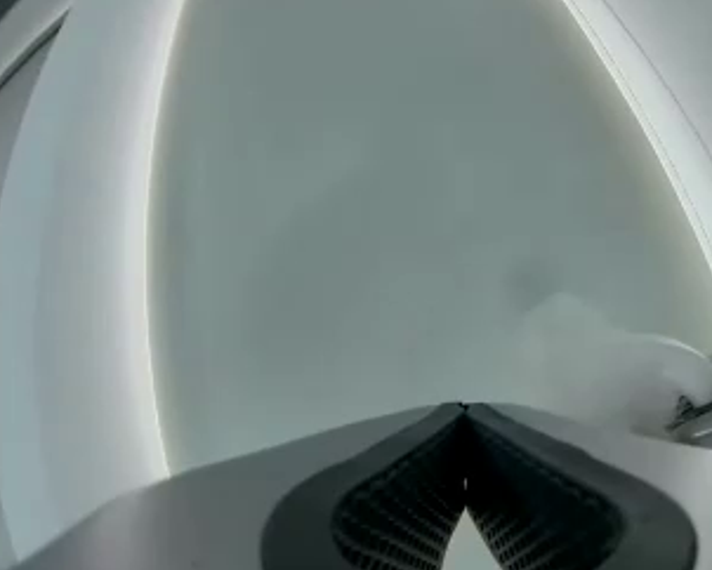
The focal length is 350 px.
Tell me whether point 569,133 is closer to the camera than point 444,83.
Yes
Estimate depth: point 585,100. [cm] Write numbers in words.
Thirty-four centimetres
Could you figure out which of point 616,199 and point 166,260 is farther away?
Point 166,260
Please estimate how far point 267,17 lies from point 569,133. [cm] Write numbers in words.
Fifty-eight centimetres
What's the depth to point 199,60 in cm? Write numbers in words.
Sixty-two centimetres
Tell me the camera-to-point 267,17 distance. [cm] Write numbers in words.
Fifty-seven centimetres
